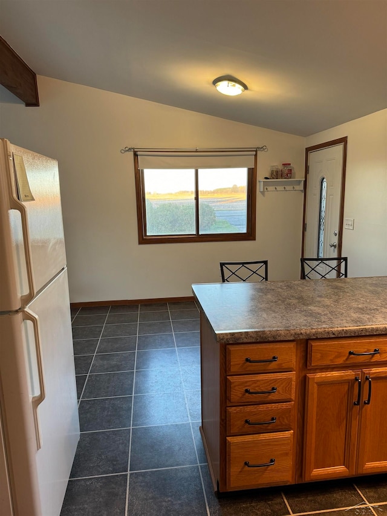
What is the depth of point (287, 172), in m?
4.574
